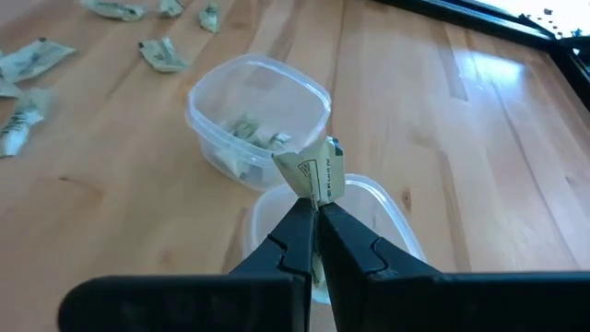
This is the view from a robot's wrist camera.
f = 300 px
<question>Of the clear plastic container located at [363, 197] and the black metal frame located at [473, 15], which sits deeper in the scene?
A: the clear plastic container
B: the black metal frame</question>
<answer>B</answer>
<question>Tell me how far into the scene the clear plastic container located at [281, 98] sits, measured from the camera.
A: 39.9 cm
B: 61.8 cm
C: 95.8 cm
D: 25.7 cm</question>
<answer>D</answer>
